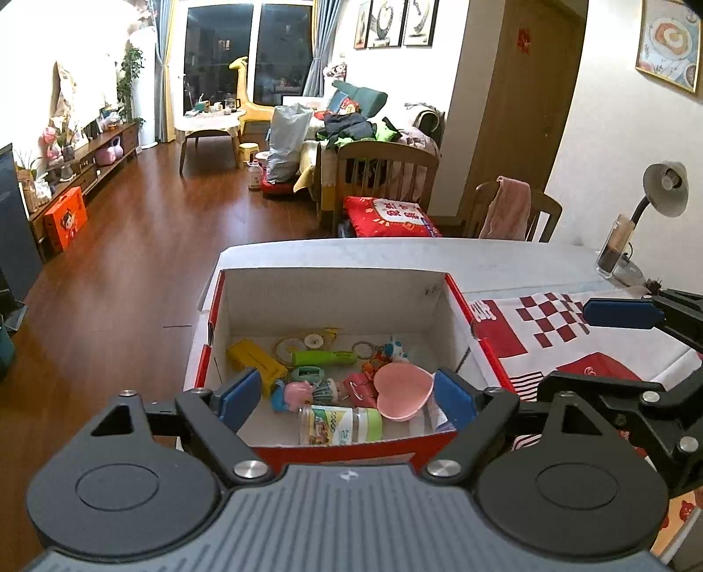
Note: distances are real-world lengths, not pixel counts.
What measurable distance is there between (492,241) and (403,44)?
251.9 centimetres

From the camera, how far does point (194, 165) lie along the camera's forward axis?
9.734 ft

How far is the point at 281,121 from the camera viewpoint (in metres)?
2.131

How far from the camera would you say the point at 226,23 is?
10.079 feet

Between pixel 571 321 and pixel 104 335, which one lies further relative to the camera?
pixel 104 335

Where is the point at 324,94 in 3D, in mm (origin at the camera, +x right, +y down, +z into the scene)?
(-326, -2767, 3965)

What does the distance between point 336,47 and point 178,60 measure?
219.2cm

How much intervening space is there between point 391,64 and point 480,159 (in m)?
1.344

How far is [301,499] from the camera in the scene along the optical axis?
0.157 ft

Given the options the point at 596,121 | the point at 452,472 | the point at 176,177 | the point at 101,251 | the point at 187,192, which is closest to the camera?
the point at 452,472

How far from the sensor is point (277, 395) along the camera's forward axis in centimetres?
33.0

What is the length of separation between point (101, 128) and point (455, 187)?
3.540 metres

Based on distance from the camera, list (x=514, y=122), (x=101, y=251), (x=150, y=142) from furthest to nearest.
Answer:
1. (x=150, y=142)
2. (x=514, y=122)
3. (x=101, y=251)

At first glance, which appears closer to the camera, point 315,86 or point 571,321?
point 571,321

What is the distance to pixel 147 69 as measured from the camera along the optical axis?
9.435 feet

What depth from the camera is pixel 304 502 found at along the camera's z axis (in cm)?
4.7

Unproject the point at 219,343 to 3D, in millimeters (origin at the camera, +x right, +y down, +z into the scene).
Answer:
(-132, 51, 322)

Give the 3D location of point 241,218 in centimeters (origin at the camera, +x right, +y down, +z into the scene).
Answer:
(-74.7, -53.4, 219.8)

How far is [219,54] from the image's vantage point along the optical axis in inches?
132.30

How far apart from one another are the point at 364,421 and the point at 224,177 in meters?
2.962

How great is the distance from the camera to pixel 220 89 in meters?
3.689

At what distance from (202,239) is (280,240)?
0.508 metres
